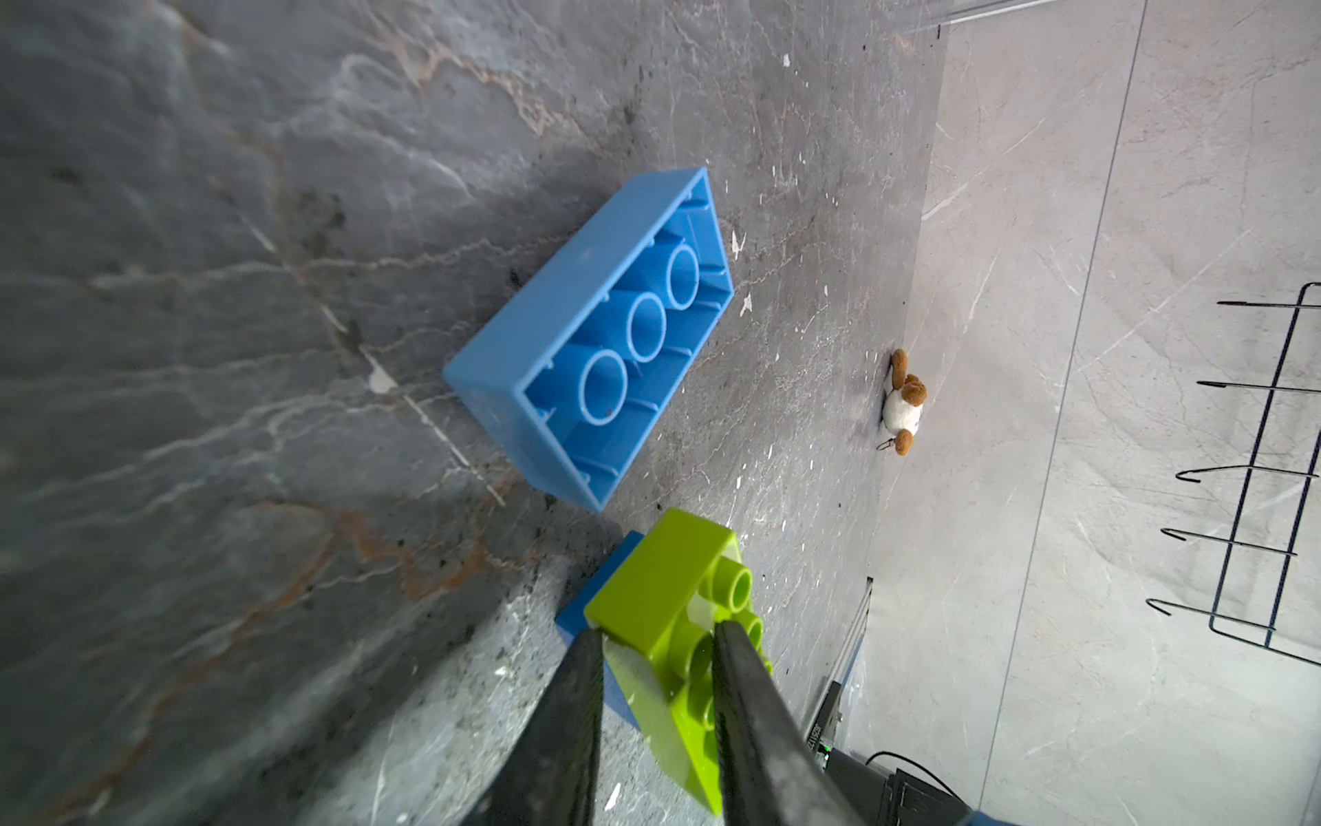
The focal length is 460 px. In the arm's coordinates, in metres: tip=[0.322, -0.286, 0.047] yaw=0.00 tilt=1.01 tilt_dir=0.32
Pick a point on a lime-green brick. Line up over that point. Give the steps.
Lime-green brick: pixel (665, 607)
Spot straight below the gripper: (658, 656)
Offset right in the image ≈ 0.003 m
Offset up in the image ≈ 0.009 m
Image right, in the arm's axes = (cos(yaw), sin(yaw)) = (cos(0.00), sin(0.00)) = (1.000, 0.000)
Image up, in the arm's axes = (-sin(yaw), cos(yaw)) = (0.000, 1.000)
Move = offset right * image right + offset up * image up = 0.003 * (1.000, 0.000) + 0.009 * (0.000, 1.000) = (0.003, 0.009) m
New position = tip + move = (0.322, -0.286) + (0.003, 0.009) = (0.325, -0.277) m
Length of the move = sqrt(0.003^2 + 0.009^2) = 0.009 m
Lined up before the move (within 0.02 m)? 0.009 < 0.02, so yes
